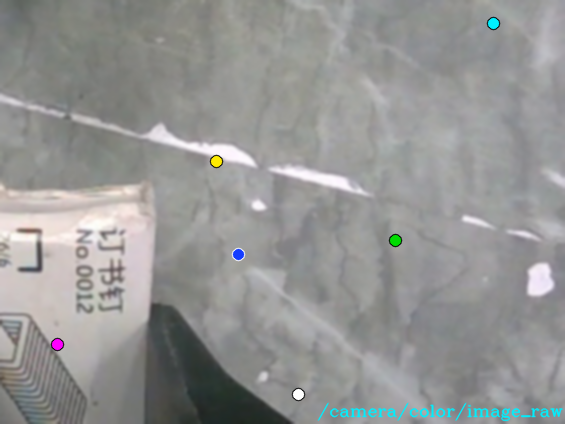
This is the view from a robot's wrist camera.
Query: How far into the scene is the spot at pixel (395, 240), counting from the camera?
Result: 7.5in
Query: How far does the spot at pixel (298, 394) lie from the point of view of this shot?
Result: 7.5in
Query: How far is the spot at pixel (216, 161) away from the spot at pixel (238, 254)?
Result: 0.8in
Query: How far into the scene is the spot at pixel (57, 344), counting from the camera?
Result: 5.1in
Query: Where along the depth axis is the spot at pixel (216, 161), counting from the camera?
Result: 7.1in
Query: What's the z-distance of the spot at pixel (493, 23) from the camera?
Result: 7.4in
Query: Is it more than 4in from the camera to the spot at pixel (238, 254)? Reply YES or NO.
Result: YES
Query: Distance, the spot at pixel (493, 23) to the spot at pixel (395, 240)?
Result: 1.9in
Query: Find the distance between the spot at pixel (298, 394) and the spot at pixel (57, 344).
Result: 2.9in
